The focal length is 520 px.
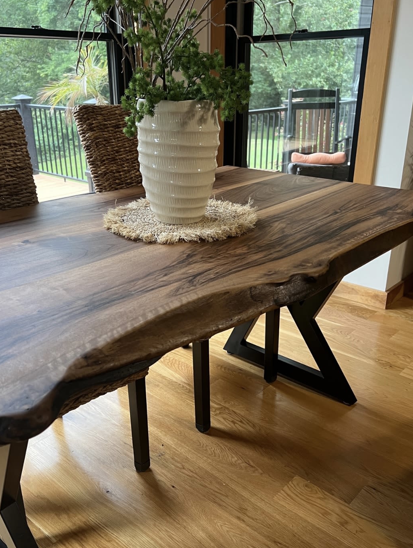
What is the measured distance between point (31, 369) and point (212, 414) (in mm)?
1211

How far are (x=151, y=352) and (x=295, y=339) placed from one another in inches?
64.2

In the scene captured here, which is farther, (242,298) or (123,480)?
(123,480)

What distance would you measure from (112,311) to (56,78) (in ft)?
6.44

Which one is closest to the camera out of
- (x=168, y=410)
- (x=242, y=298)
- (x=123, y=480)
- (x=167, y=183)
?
(x=242, y=298)

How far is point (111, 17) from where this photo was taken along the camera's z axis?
2729 mm

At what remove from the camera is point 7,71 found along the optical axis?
2.24 meters

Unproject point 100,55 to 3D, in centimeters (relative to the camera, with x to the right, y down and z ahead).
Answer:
(-54, -111, 265)

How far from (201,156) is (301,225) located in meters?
0.32

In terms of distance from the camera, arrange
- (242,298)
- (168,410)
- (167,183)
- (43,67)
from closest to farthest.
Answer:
(242,298), (167,183), (168,410), (43,67)

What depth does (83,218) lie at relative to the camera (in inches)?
57.4

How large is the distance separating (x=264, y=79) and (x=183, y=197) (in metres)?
1.89

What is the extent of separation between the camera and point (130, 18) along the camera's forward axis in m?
1.33

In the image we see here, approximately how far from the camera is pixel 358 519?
1.38m

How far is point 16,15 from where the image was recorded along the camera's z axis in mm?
2203

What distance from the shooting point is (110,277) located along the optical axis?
1.02 metres

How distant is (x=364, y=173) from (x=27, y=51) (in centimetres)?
164

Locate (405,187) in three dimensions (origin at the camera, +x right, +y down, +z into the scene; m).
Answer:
(0.94, -0.41, 2.49)

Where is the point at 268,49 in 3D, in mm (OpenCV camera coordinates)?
(340, -1232, 2902)

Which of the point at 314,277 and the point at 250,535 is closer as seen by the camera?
the point at 314,277

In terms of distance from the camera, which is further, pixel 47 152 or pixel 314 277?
pixel 47 152

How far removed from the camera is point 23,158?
167cm

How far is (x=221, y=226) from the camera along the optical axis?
1306 mm
